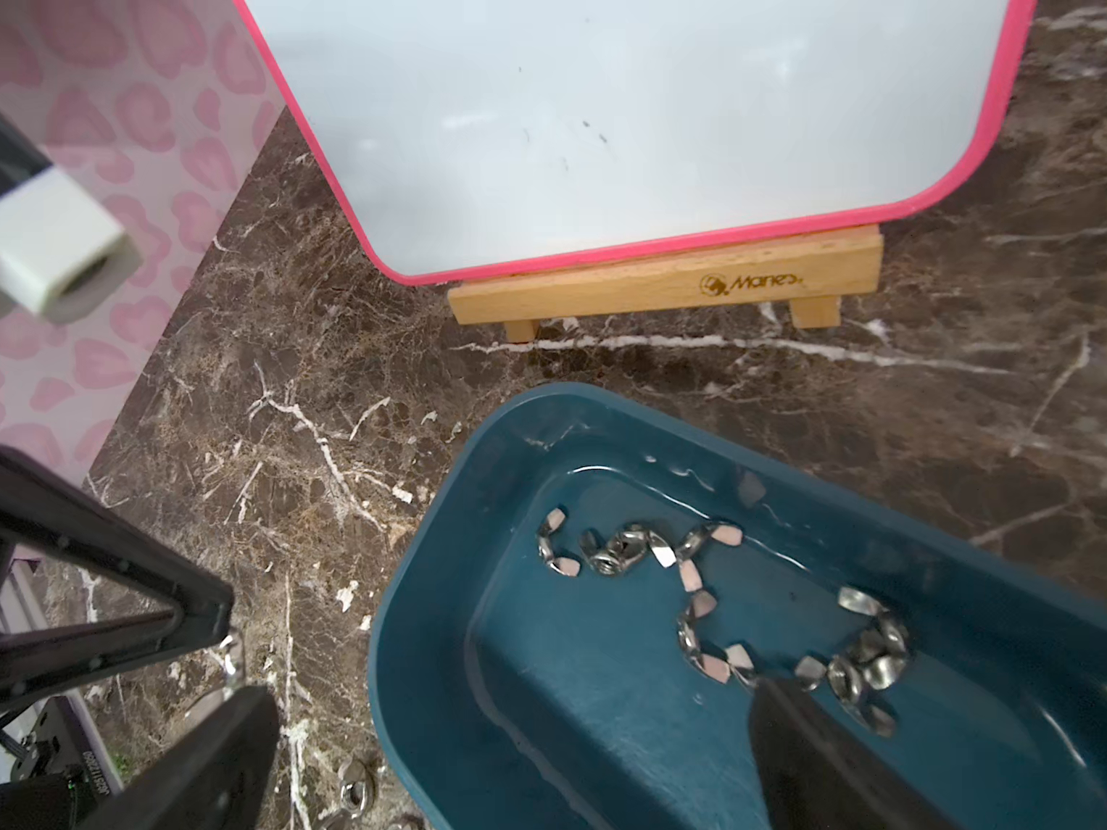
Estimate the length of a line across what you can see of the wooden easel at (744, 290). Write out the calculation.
Actual span: about 18.3 cm
Edge pixels: (504, 325), (880, 271)
Span in pixels = sqrt((880 - 504)^2 + (325 - 271)^2) = 380 px
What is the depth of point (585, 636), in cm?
23.5
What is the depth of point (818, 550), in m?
0.191
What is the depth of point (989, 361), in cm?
19.7
